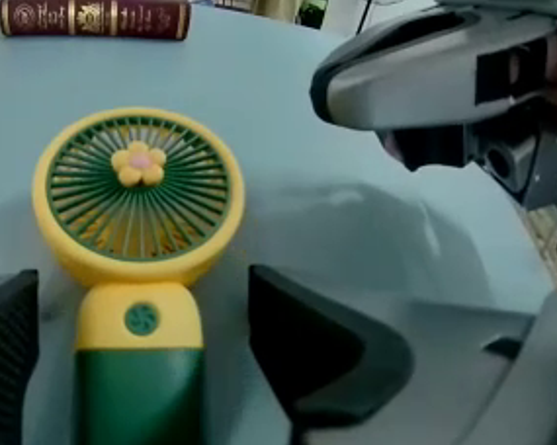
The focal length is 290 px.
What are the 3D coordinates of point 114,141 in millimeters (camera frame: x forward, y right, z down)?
(83, -52, -25)

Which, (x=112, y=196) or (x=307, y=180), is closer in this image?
(x=112, y=196)

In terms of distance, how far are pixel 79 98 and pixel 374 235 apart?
21.5 centimetres

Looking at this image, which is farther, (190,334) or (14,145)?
(14,145)

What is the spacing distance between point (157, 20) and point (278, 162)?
21.9 cm

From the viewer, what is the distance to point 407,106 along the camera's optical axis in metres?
0.12

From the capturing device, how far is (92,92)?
0.564 feet

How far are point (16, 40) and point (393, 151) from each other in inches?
14.17

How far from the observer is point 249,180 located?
6.91 inches

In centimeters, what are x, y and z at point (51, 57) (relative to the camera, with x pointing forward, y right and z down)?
(18.1, -19.8, -14.5)

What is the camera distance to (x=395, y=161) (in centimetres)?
25.0

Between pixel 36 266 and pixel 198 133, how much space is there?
0.09 metres

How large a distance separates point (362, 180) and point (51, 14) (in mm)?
333

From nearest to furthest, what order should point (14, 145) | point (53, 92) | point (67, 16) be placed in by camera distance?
1. point (14, 145)
2. point (53, 92)
3. point (67, 16)

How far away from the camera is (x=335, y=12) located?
270.7cm

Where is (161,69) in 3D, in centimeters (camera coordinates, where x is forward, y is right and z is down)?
(22.6, -9.8, -13.7)

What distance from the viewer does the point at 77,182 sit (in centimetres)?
7.4

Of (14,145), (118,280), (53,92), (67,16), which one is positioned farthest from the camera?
(67,16)

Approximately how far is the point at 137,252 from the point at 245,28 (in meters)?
0.43

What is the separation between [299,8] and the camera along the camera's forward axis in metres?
1.55

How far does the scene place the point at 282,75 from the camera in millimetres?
297

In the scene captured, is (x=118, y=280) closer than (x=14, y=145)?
Yes

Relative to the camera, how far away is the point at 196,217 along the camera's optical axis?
88mm
